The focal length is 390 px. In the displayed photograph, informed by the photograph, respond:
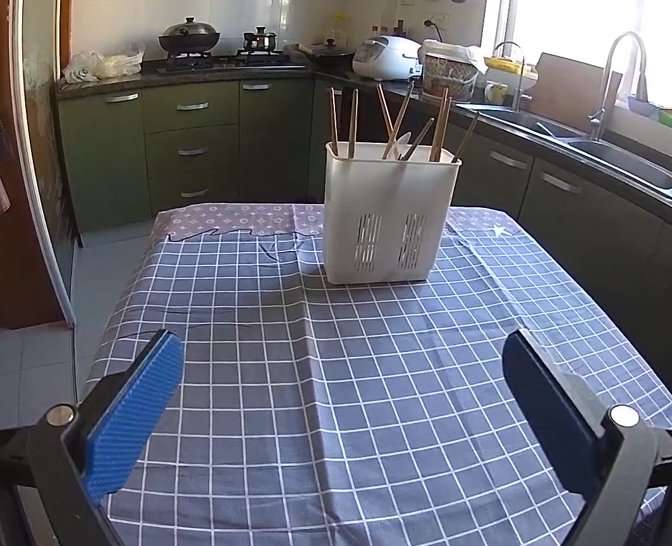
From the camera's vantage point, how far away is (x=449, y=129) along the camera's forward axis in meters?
1.157

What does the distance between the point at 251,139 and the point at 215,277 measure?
1.555 meters

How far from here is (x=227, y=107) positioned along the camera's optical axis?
167.1 centimetres

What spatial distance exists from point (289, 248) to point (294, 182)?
5.482 ft

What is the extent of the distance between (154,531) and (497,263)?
20.59 inches

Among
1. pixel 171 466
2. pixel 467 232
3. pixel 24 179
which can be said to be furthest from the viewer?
pixel 24 179

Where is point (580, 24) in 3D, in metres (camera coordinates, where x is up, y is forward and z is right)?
(1.017, 1.151, 1.045)

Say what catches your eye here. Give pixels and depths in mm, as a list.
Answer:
- table [346,414]: 314 mm

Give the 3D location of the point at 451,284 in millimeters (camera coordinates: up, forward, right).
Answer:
(-16, 484, 148)

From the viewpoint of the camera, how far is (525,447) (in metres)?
0.285

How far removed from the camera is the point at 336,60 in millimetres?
1873

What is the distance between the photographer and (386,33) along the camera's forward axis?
1.897 meters

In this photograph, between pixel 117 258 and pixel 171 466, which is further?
pixel 117 258

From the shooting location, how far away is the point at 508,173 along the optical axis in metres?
1.011

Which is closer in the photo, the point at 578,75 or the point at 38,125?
the point at 38,125

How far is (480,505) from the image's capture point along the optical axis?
243 mm

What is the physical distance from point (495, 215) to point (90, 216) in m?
1.771

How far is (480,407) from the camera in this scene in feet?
1.062
